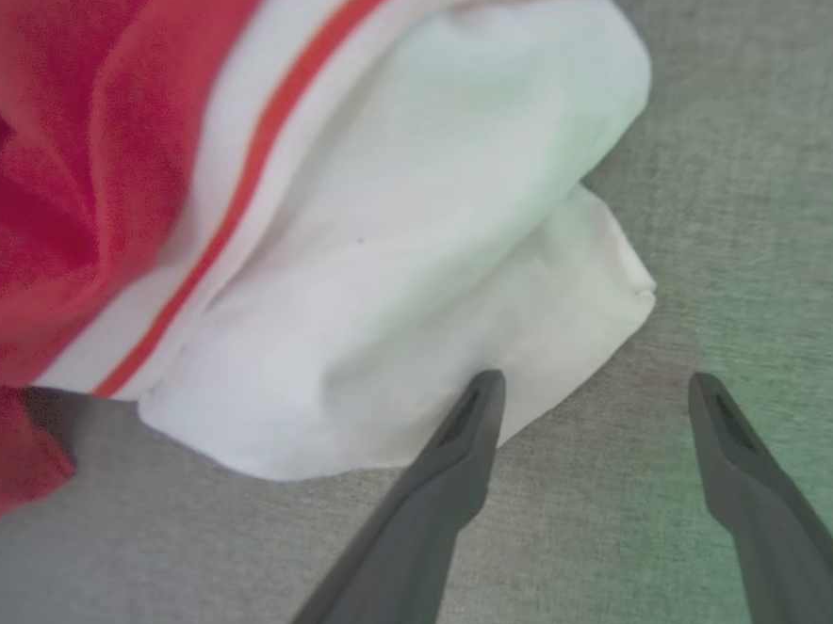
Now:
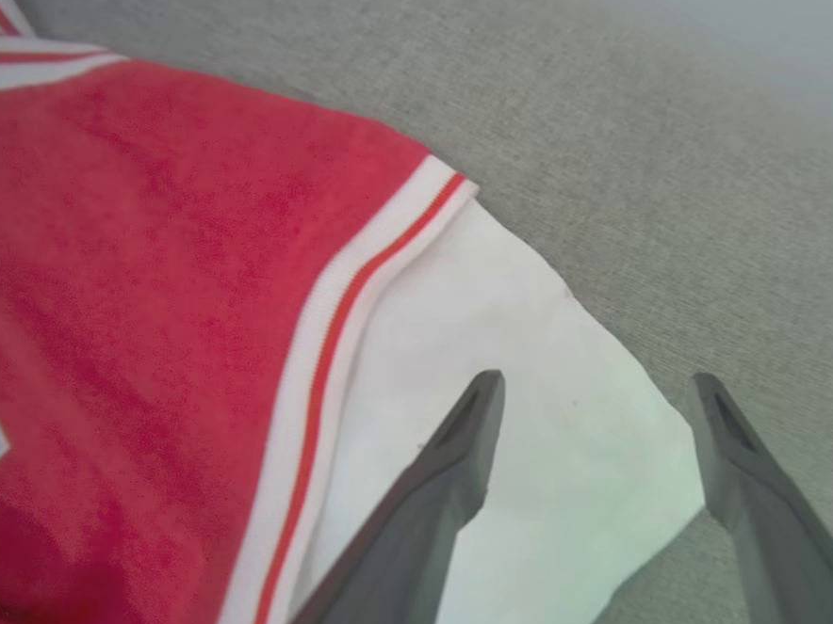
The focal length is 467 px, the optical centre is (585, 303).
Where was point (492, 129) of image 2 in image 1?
out of view
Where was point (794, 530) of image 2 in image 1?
on the gripper
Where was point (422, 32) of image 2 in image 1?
out of view
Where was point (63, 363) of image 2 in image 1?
out of view
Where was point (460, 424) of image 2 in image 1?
on the gripper
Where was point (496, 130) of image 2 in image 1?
out of view
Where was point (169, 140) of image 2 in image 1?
out of view
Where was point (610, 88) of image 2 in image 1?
out of view
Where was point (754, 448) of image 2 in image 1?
on the gripper
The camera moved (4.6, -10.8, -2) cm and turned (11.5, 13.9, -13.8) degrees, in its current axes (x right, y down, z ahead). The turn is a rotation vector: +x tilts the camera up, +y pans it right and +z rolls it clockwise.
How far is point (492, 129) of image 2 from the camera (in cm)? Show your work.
In image 1: out of view, so can't triangulate
Estimated depth ≈ 16.1 cm
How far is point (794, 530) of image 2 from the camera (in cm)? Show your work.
In image 1: it moves with the camera, so can't triangulate
Estimated depth ≈ 6.7 cm
